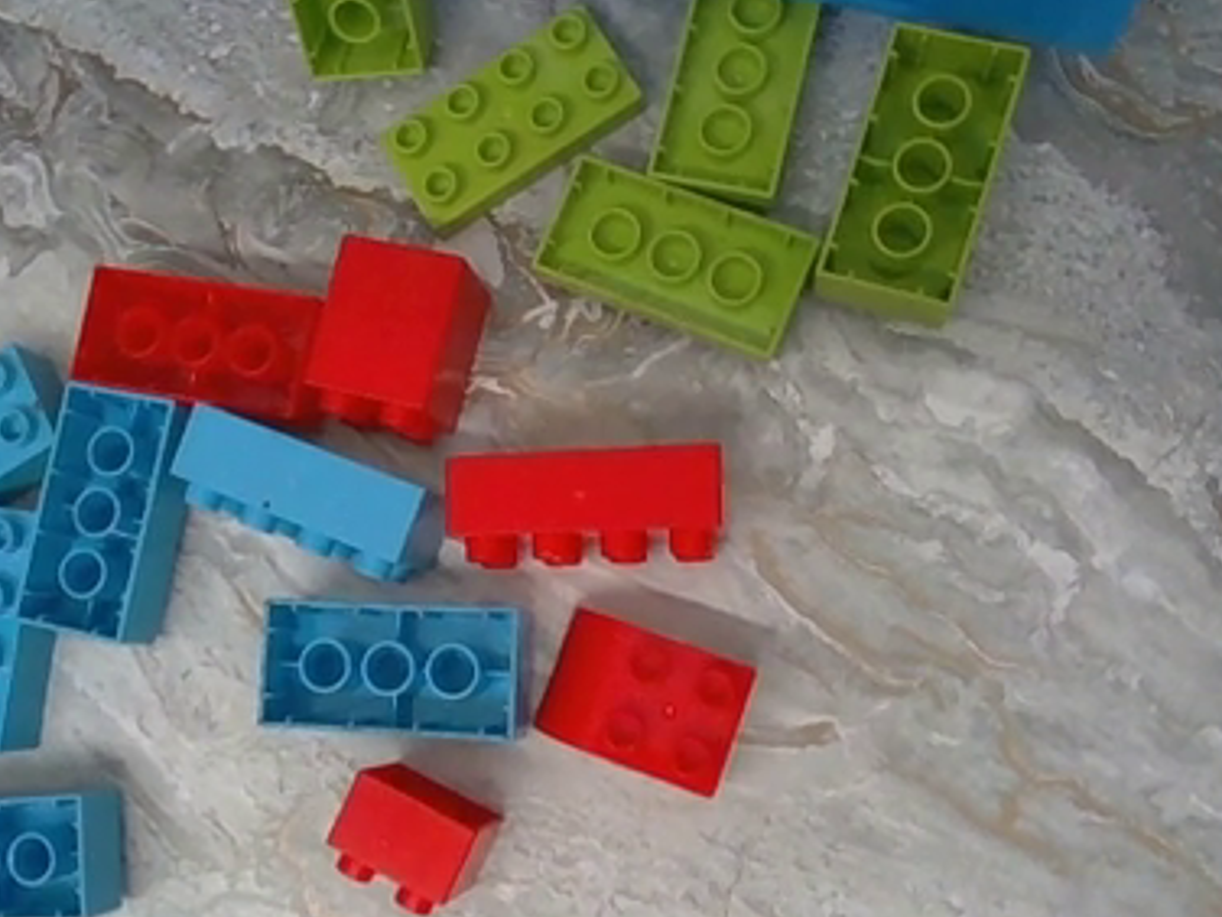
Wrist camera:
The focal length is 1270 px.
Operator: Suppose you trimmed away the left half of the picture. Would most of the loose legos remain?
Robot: no
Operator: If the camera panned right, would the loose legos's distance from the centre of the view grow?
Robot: yes
